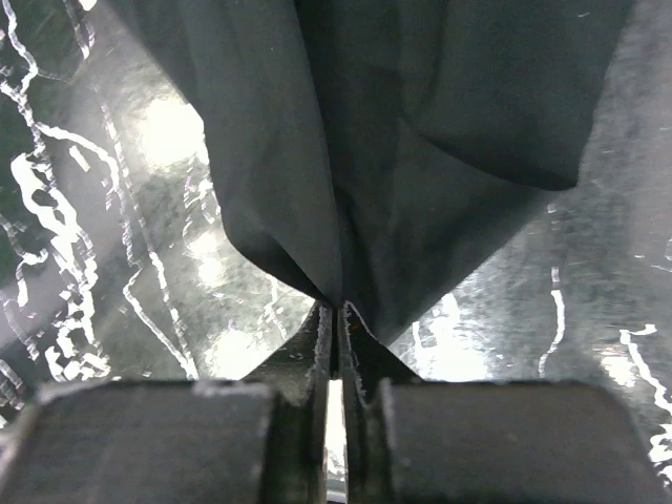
From where the picture was taken, the point at (351, 236) is about 16.3 cm away.
The distance from the camera to the point at (188, 213) is 18.1 cm.
Seen from the camera, the point at (33, 311) lies at a depth of 24.0 cm.
The picture puts the point at (188, 123) at a depth of 16.1 cm.
The point at (587, 281) sits deeper in the scene than the point at (364, 391), by 7.9 cm.
Looking through the camera, the point at (604, 205) is about 13.8 cm away.
The segment joining the point at (364, 391) and the point at (604, 205) has a length of 11.5 cm.
